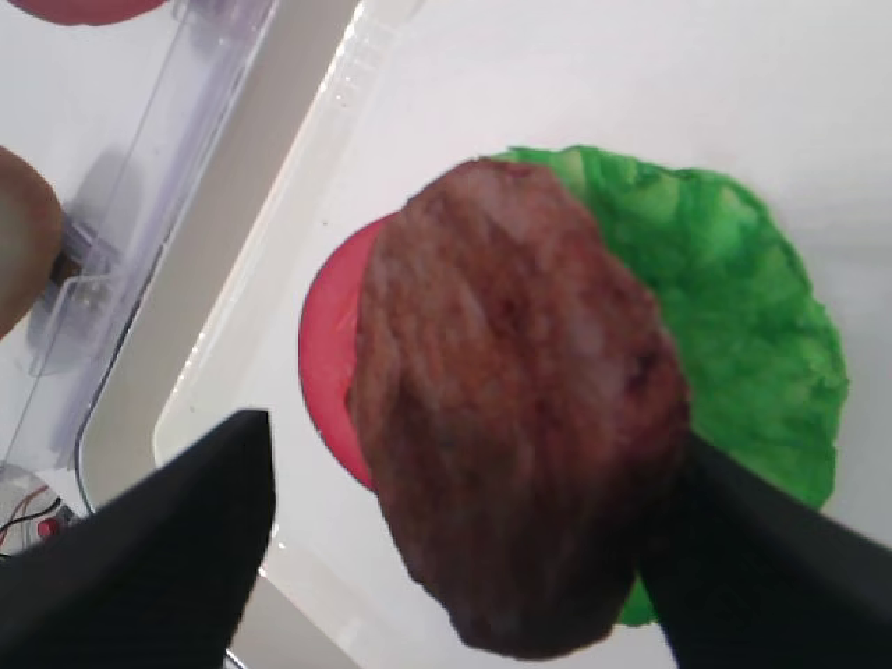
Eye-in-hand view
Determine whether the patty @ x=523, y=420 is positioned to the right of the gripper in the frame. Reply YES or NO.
YES

